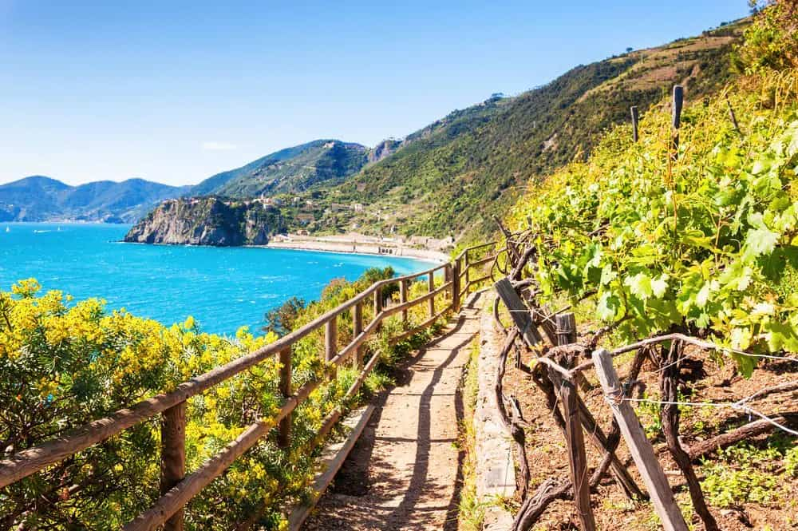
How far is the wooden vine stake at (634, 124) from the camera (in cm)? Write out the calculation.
Endpoints: (633, 105), (637, 141)
Real span: about 39.0 cm
Apparent span = sqrt((637 - 633)^2 + (141 - 105)^2) = 36 px
Focal length: about 540 px
Distance from the camera = focal length * real span / apparent span = 540 * 39.0 / 36 = 585.0 cm
